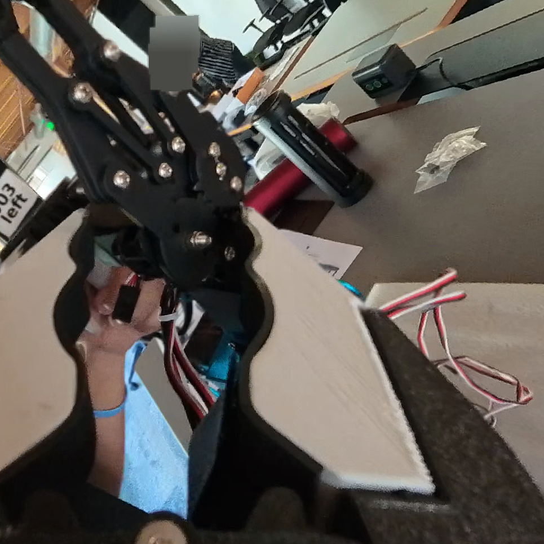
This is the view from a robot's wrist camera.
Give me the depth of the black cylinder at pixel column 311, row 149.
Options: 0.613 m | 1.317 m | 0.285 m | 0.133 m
0.613 m

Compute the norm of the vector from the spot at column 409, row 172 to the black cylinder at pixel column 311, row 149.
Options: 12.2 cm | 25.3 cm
12.2 cm

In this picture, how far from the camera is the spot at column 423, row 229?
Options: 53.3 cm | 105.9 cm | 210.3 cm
53.3 cm

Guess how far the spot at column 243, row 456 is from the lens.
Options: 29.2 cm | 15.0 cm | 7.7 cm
7.7 cm

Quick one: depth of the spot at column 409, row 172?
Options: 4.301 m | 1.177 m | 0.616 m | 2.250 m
0.616 m

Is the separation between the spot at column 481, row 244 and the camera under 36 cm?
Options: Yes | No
No

